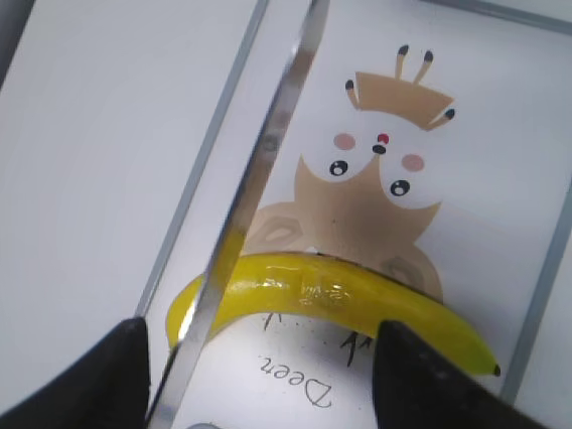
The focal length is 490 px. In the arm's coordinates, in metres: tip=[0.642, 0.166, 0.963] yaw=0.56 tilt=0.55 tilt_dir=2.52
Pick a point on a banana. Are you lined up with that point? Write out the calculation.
Banana: at (329, 297)
Where the gripper would land: (326, 325)
Offset right in the picture ≈ 0.004 m
Offset up in the picture ≈ 0.016 m
Picture right, in the arm's axes = (cos(yaw), sin(yaw)) = (cos(0.56), sin(0.56)) = (0.847, 0.531)
Picture up, in the arm's axes = (-sin(yaw), cos(yaw)) = (-0.531, 0.847)
Move = offset right · picture right + offset up · picture up = 0.004 · (0.847, 0.531) + 0.016 · (-0.531, 0.847) = (-0.005, 0.016) m
Goal = tip + move = (0.642, 0.166) + (-0.005, 0.016) = (0.637, 0.182) m
Distance to move = √((-0.005)² + 0.016²) = 0.017 m
Lined up (within 0.02 m)? 0.017 < 0.02, so yes
